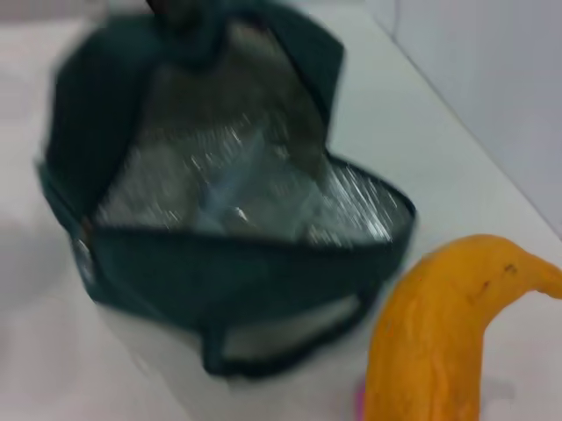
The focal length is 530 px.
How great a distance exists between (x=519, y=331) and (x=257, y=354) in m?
0.217

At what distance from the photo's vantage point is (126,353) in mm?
418

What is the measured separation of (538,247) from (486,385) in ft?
0.525

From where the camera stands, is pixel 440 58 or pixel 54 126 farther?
pixel 440 58

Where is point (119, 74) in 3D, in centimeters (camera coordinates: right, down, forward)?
(-9.5, -7.9, 30.5)

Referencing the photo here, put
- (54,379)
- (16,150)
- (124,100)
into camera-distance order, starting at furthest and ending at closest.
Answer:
(16,150), (54,379), (124,100)

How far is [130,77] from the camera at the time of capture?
1.001ft

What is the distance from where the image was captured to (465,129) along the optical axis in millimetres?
597

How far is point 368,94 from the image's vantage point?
640mm

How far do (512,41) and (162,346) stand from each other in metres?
0.407

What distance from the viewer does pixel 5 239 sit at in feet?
1.588

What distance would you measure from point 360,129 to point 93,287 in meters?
0.332

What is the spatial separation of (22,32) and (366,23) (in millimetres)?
458

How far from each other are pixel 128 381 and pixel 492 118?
42.3 cm

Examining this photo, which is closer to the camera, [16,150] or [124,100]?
[124,100]

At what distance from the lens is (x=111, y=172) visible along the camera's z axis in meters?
0.334

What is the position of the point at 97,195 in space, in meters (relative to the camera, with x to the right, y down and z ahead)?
(-0.122, -0.011, 0.345)

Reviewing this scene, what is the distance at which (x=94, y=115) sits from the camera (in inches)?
12.47

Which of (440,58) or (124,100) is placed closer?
(124,100)

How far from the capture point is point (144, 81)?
0.308 meters

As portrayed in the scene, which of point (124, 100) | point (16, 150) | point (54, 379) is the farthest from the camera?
point (16, 150)

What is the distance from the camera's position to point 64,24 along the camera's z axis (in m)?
0.729

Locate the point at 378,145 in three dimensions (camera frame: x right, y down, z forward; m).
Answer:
(0.101, -0.073, 0.583)
